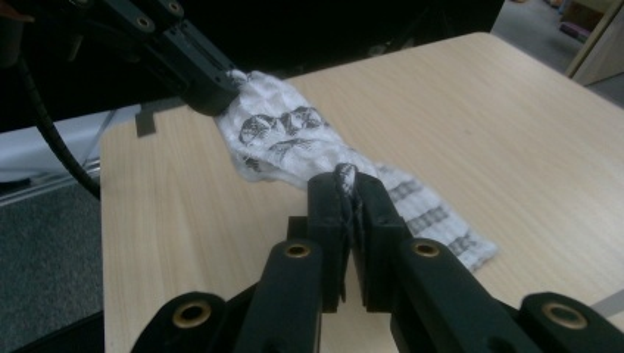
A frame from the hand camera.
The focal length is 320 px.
Prompt: Which sits closer to the camera, pixel x=445, y=16 or pixel x=197, y=265, in this frame? Use a full sentence.
Response: Out of pixel x=445, y=16 and pixel x=197, y=265, closest to the camera is pixel x=197, y=265.

Prompt: Checking: how far is pixel x=146, y=90 from my camera right now? Use a full sentence.
Response: From where the picture was taken, pixel x=146, y=90 is about 1.189 meters away.

Prompt: More than 0.8 meters between the camera and pixel x=568, y=140? Yes or no?
Response: no

Prompt: Checking: how far is pixel x=134, y=15 from my camera right now? Use a full sentence.
Response: From where the picture was taken, pixel x=134, y=15 is about 0.133 meters away.

Prompt: Could you estimate how far pixel x=318, y=91 is from the camera? Use a full sentence.
Response: Pixel x=318, y=91 has a depth from the camera of 0.414 meters.

